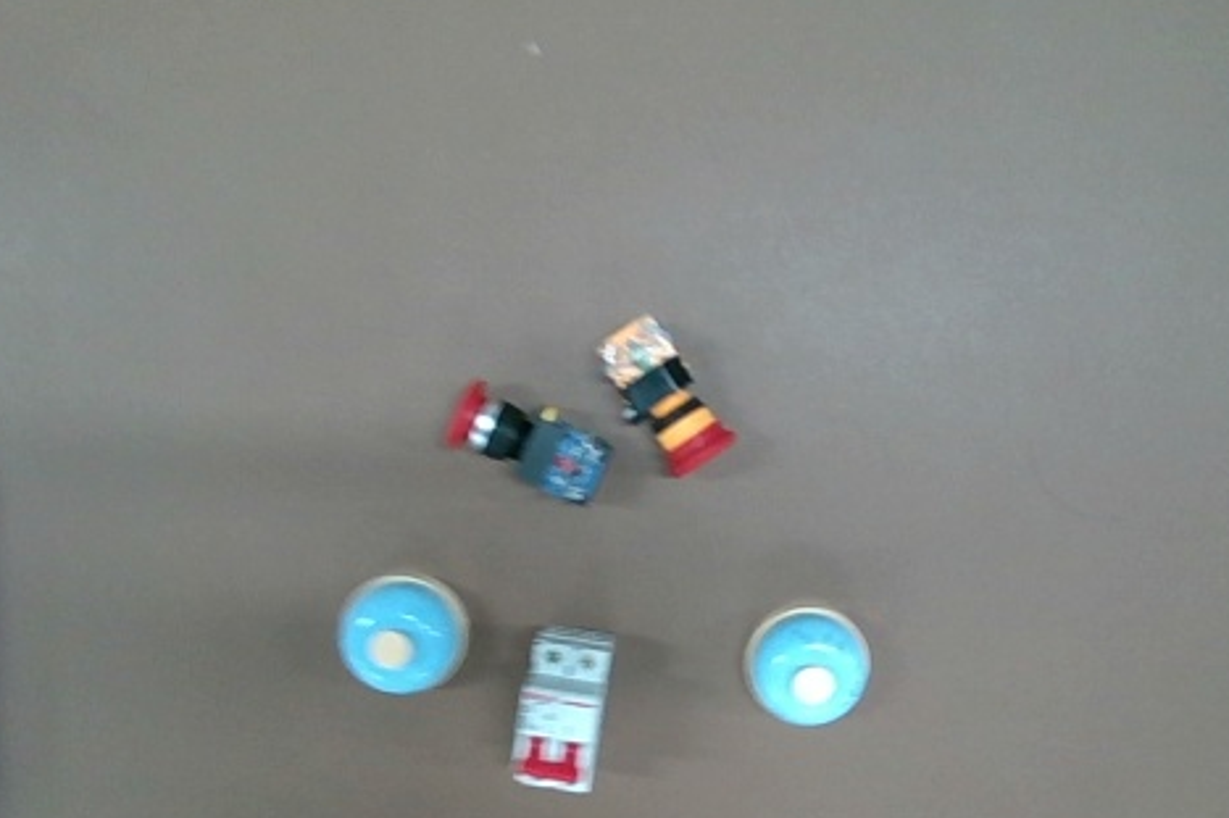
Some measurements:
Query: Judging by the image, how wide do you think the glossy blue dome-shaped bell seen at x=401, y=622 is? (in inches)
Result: Approximately 2.5 in
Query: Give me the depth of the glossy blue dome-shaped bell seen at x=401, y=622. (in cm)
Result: Approximately 51.3 cm
